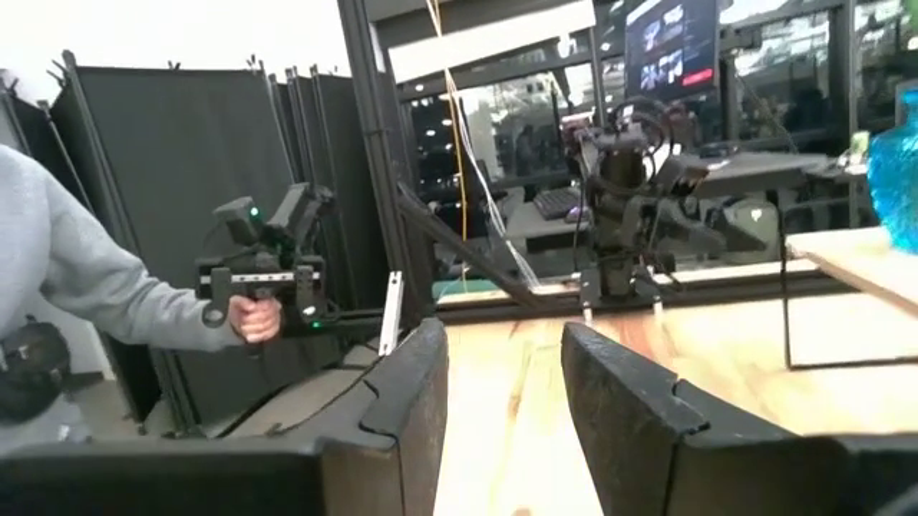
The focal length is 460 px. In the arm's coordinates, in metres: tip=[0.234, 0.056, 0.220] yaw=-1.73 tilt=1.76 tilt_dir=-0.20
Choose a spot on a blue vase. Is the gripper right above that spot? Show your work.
Blue vase: at (894, 145)
Going straight down, the gripper lands: below the picture
Gap right in the picture: about 0.343 m
Gap up in the picture: about 0.275 m
Picture right, in the arm's axes = (cos(yaw), sin(yaw)) = (cos(-1.73), sin(-1.73)) = (-0.159, -0.987)
Picture up, in the arm's axes = (-sin(yaw), cos(yaw)) = (0.987, -0.159)
Move = gap right * picture right + gap up * picture up = 0.343 * (-0.159, -0.987) + 0.275 * (0.987, -0.159) = (0.217, -0.382) m
Target = tip + move = (0.234, 0.056) + (0.217, -0.382) = (0.451, -0.326) m
Distance to move = sqrt(0.217^2 + (-0.382)^2) = 0.439 m
Lined up (within 0.02 m)? 0.439 >= 0.02, so no
